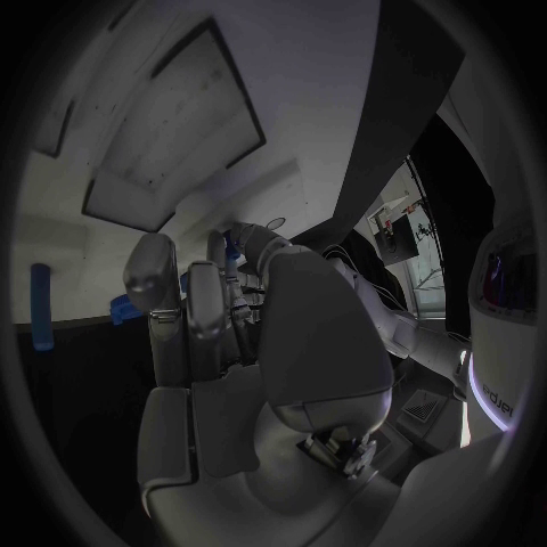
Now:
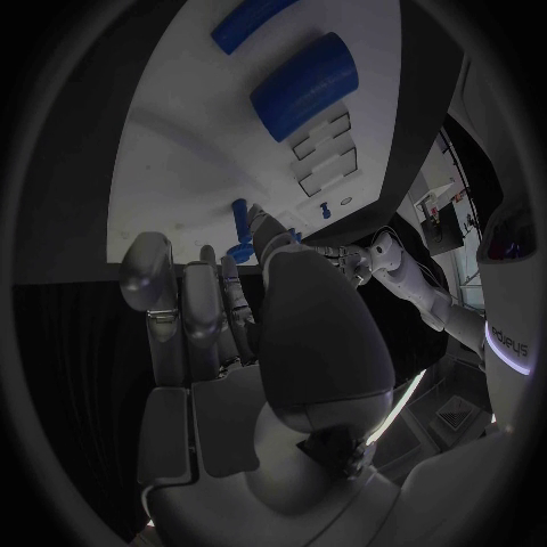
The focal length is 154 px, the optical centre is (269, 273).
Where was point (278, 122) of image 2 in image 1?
moved
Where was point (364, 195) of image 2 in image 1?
[308, 211]
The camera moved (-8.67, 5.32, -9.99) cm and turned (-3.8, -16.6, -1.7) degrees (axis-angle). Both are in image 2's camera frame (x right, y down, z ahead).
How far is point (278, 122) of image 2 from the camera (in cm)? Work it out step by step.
Same point in image 1: it moved, so can't triangulate
Depth by eye ≈ 7.0 cm
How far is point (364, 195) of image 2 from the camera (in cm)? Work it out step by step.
Same point in image 1: (308, 211)
Lens distortion: too large to triangulate
Depth by eye ≈ 25.5 cm
